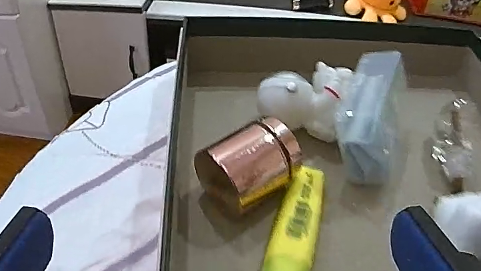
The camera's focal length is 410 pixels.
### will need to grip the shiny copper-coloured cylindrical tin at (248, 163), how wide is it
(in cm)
4.4 centimeters wide.

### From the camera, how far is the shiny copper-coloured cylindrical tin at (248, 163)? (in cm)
23.1 centimeters.

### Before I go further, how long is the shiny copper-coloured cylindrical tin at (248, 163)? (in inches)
around 2.5 inches

